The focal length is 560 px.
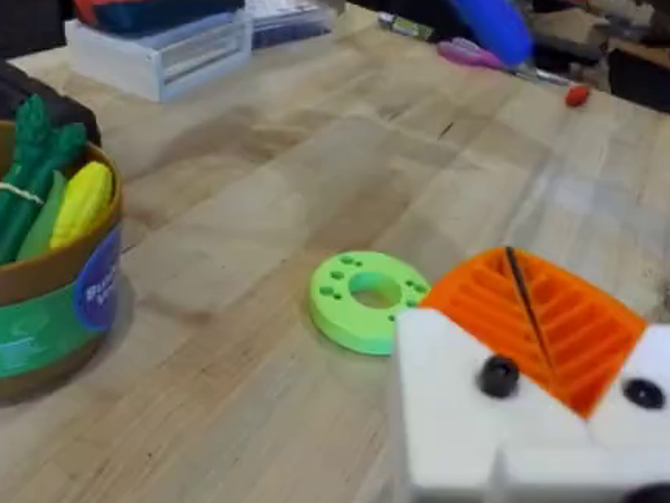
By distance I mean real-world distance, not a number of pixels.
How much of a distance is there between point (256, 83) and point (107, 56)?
0.538ft

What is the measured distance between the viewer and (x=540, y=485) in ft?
0.269

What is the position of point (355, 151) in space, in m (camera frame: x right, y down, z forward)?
(0.022, -0.104, 0.586)

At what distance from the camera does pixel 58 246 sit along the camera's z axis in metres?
0.287

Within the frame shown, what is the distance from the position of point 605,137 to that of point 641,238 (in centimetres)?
23.4

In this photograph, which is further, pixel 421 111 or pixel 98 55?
pixel 421 111

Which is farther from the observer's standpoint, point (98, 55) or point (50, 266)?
point (98, 55)

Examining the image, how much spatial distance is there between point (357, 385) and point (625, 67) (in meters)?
1.357

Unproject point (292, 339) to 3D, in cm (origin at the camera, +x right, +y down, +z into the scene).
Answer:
(-2.7, 5.7, 37.2)

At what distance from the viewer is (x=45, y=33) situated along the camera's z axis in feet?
8.989

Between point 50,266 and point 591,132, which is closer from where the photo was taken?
point 50,266

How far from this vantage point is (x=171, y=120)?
0.574m

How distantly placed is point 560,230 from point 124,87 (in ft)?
1.527

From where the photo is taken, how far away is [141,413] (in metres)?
0.315

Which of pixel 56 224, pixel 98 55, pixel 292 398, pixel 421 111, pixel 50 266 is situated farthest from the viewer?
pixel 421 111

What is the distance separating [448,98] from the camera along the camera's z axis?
29.08 inches

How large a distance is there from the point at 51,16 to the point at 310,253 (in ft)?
10.061

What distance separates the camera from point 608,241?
20.63 inches

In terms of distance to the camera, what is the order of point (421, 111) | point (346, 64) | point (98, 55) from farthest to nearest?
point (346, 64) → point (421, 111) → point (98, 55)

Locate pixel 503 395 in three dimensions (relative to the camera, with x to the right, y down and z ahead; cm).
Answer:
(3.3, 2.8, 10.9)

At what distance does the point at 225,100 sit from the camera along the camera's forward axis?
24.68 inches

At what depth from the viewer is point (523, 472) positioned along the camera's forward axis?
83 millimetres

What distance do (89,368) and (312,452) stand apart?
0.137 metres
